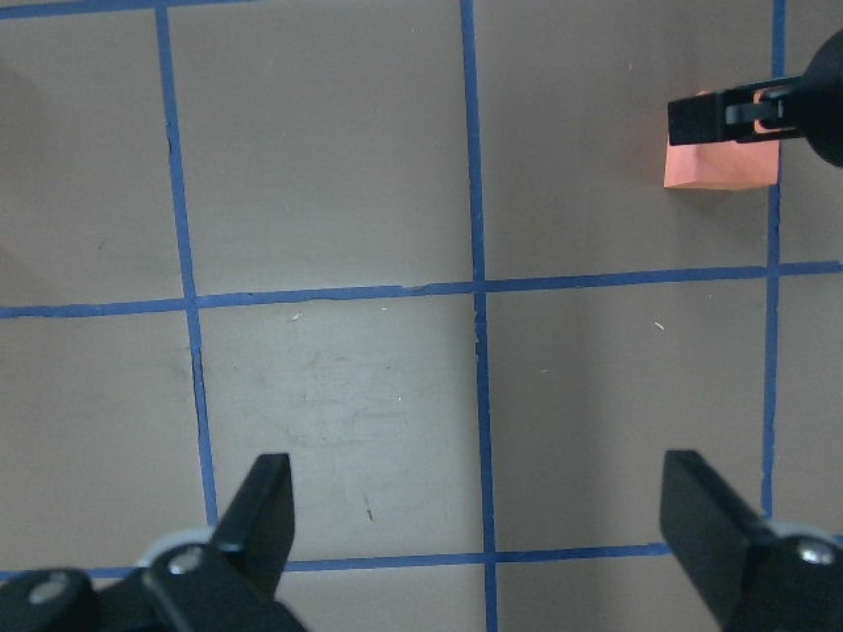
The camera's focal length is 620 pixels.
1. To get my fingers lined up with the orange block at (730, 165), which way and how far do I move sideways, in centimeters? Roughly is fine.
19 right
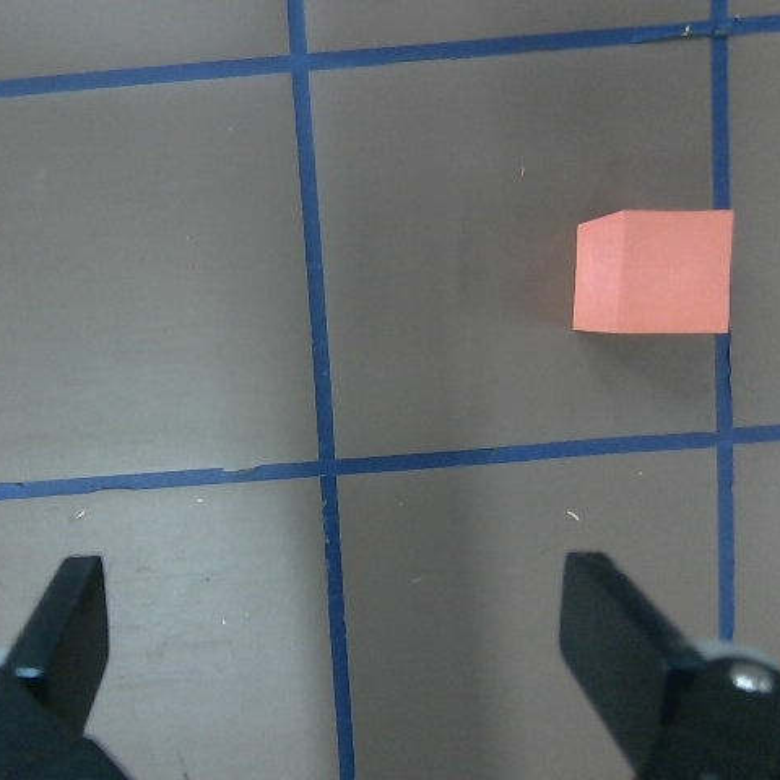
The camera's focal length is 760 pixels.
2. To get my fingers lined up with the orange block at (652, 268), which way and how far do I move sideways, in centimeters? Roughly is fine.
18 right
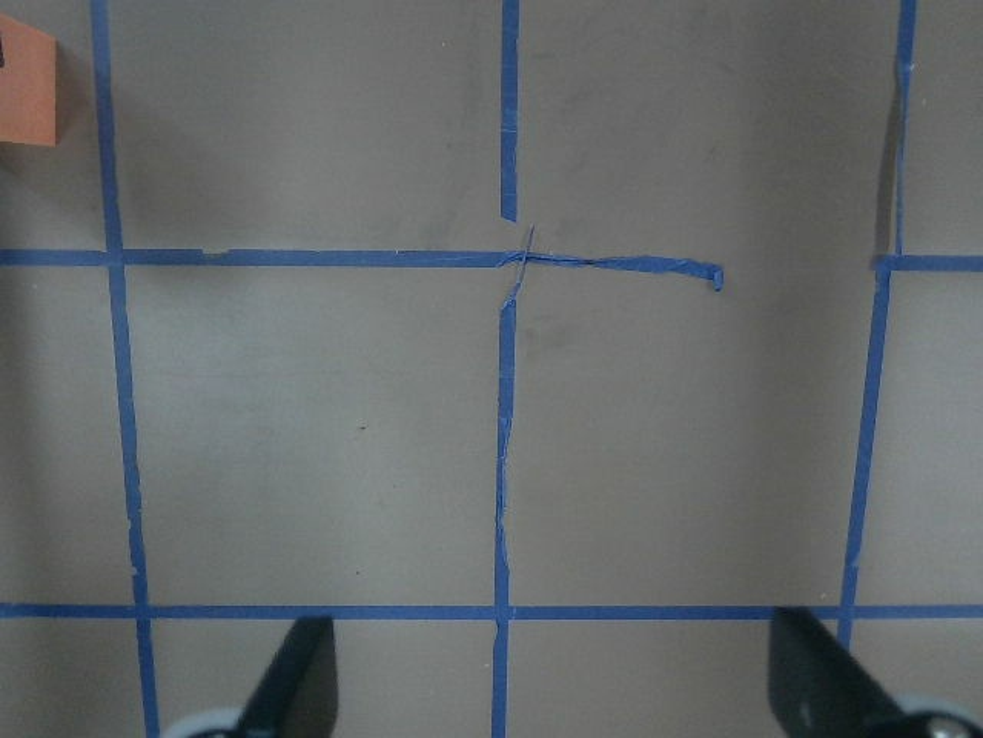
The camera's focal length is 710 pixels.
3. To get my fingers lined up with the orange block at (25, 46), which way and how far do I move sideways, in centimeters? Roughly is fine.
28 left
